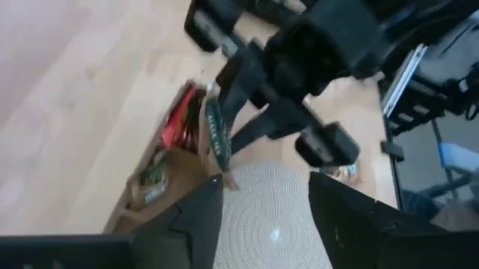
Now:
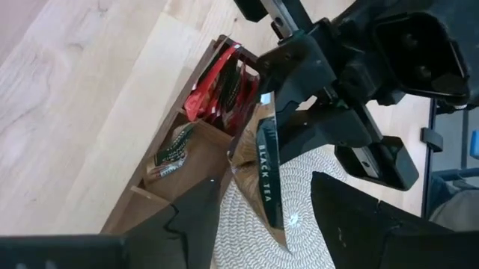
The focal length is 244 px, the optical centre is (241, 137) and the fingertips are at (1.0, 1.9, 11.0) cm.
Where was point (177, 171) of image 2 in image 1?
[160, 198]
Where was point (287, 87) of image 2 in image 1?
[234, 88]
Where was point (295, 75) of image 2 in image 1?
[238, 78]
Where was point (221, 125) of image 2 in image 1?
[194, 150]
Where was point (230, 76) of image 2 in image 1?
[196, 109]
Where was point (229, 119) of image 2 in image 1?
[199, 144]
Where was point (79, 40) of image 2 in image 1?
[71, 100]
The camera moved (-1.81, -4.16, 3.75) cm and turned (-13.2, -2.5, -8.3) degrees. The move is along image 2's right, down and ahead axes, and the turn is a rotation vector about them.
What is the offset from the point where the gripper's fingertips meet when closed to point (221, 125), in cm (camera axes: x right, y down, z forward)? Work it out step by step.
Same point in image 1: (194, 150)
Lens distortion: small
With the camera's turn undone = (194, 150) rotated by (13.2, 2.5, 8.3) degrees = (207, 87)
Shift in y = 87 - 125 = -38 px
Pixels from centre = 87 - 137 = -50 px
Depth = (focal length * move down - pixels from centre * move ahead) / shift = (244 * (-4.16) - (-50) * 3.75) / (-38) = (-1015.04 - (-187.5)) / (-38) = -827.54 / (-38) = 21.8 cm
Right of the camera = (x - centre x) * depth / focal length = (221 - 241) * 21.8 / 244 = -1.8 cm
Down from the camera = (y - centre y) * depth / focal length = (125 - 137) * 21.8 / 244 = -1.1 cm
Offset = (right, down, depth) - fingertips = (-1.8, -1.1, 21.8) - (1.0, 1.9, 11.0) = (-2.8, -3.0, 10.8) cm
Would the fingertips close on that exact spot? no
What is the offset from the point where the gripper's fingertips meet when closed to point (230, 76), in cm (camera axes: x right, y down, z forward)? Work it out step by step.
Same point in image 1: (196, 109)
Lens distortion: small
With the camera's turn undone = (196, 109) rotated by (13.2, 2.5, 8.3) degrees = (214, 44)
Shift in y = 44 - 76 = -32 px
Pixels from centre = 44 - 137 = -93 px
Depth = (focal length * move down - pixels from centre * move ahead) / shift = (244 * (-4.16) - (-93) * 3.75) / (-32) = (-1015.04 - (-348.75)) / (-32) = -666.29 / (-32) = 20.8 cm
Right of the camera = (x - centre x) * depth / focal length = (230 - 241) * 20.8 / 244 = -0.9 cm
Down from the camera = (y - centre y) * depth / focal length = (76 - 137) * 20.8 / 244 = -5.2 cm
Offset = (right, down, depth) - fingertips = (-0.9, -5.2, 20.8) - (1.0, 1.9, 11.0) = (-1.9, -7.1, 9.8) cm
Would the fingertips close on that exact spot? no
